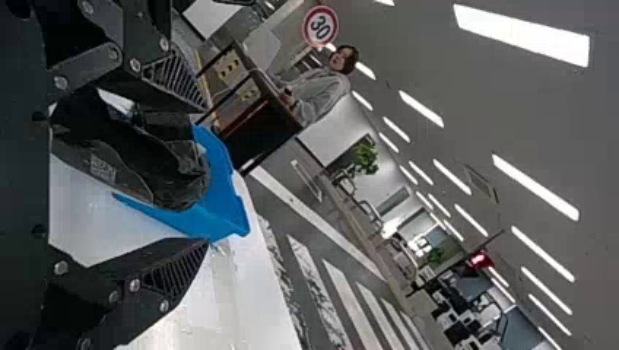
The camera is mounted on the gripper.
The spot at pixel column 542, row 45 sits 242 cm from the camera.
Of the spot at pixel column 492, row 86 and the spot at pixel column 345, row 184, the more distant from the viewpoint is the spot at pixel column 345, row 184.
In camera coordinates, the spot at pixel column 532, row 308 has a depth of 727 cm.
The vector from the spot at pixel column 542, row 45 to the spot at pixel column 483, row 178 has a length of 341 cm.
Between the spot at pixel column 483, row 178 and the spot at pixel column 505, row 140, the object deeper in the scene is the spot at pixel column 483, row 178.
